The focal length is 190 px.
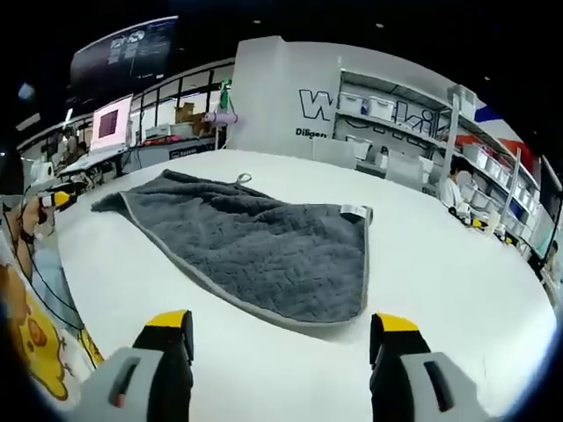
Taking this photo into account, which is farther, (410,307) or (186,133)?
(186,133)

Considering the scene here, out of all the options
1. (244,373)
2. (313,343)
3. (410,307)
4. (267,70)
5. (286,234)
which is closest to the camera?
(244,373)

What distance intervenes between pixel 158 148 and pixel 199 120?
0.838 meters

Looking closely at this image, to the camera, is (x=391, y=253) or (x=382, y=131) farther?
(x=382, y=131)

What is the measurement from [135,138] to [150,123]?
271.9cm

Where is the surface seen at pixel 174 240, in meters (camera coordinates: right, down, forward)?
(-0.170, 0.022, 0.256)

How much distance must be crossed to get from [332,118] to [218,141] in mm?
1748

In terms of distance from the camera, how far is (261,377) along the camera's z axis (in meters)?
0.124

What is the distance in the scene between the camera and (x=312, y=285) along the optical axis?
215mm

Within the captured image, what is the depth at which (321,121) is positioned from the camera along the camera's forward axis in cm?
235.7

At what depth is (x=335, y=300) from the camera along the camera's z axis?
19.9cm

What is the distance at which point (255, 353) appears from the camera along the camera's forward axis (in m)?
0.145

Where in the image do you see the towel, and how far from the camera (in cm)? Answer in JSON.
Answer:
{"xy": [255, 242], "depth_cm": 27.4}

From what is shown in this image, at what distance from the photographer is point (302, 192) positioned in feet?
1.785

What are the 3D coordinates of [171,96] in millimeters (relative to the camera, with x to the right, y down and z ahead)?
(-2903, -3415, 3307)

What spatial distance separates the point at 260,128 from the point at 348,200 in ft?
8.420

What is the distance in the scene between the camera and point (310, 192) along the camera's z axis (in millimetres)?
566

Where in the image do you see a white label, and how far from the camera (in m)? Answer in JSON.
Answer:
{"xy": [352, 209], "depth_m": 0.351}

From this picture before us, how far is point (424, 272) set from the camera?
0.268 meters
